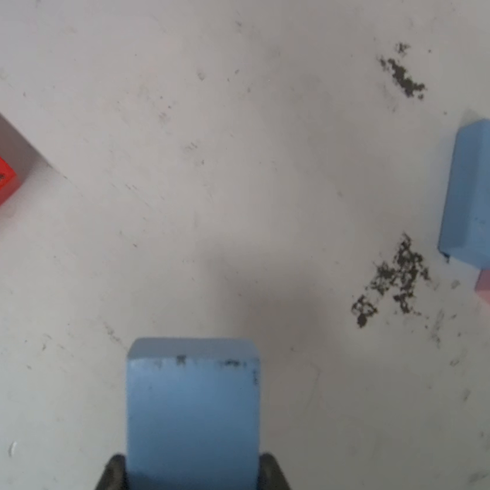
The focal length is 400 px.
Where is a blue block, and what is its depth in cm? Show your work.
Location: (189, 378)
Endpoints: (127, 472), (257, 472)
Apparent size = 257 − 127 = 130 px
Actual size ≈ 2.8 cm
Distance from the camera = focal length × actual size ÷ apparent size = 400 × 2.8 ÷ 130 = 8.6 cm
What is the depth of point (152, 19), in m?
0.15
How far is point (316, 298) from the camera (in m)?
0.17
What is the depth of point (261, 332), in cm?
15.8
